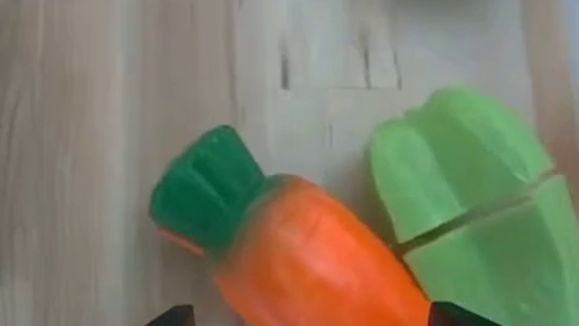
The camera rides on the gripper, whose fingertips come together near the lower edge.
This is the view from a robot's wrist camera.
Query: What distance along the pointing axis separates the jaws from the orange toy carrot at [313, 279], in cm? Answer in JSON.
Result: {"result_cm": 0.9}
